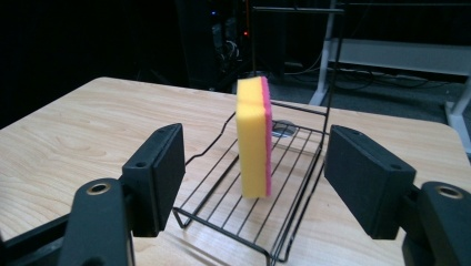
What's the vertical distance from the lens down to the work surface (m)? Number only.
0.253
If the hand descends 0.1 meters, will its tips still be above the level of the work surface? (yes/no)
yes
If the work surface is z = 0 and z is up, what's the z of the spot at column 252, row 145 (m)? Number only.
0.112
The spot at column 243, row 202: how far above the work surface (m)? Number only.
0.000
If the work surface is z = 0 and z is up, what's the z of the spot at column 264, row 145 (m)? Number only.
0.111
